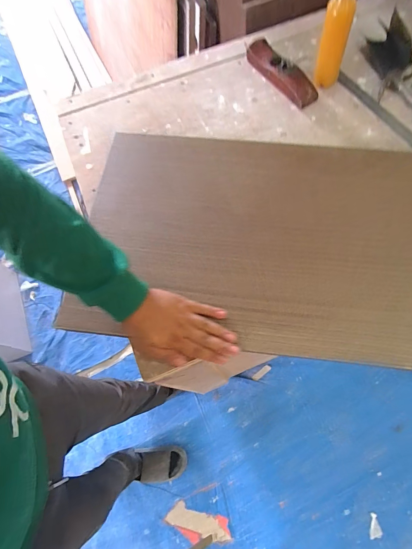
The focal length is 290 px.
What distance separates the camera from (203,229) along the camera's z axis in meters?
0.544

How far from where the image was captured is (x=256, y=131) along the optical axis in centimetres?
65.1

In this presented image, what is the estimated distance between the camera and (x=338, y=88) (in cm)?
66.7

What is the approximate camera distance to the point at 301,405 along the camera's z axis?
1057 millimetres

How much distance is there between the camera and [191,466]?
40.55 inches

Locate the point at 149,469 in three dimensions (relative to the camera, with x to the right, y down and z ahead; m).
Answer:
(-0.201, 0.724, 1.018)

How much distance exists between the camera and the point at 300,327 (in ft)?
1.457

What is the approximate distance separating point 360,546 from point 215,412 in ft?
2.212

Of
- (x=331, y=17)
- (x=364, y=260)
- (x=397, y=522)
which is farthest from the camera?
(x=397, y=522)

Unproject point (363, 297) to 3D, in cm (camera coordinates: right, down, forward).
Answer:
(26.1, 4.2, 45.5)

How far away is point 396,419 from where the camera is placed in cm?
101.2

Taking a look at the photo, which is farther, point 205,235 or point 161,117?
point 161,117

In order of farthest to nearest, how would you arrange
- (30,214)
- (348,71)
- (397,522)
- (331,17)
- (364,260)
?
(397,522) → (348,71) → (331,17) → (364,260) → (30,214)

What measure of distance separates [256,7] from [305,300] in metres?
0.781

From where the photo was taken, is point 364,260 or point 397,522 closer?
point 364,260

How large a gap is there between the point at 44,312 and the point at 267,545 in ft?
4.253

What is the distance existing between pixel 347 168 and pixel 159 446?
1.102 meters

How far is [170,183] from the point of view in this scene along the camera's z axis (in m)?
0.600

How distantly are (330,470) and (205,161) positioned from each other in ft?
3.600

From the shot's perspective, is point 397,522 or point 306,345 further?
point 397,522

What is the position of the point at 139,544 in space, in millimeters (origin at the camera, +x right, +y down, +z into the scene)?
(-235, 965, 950)

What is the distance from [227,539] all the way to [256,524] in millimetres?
113

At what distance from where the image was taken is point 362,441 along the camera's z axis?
38.43 inches
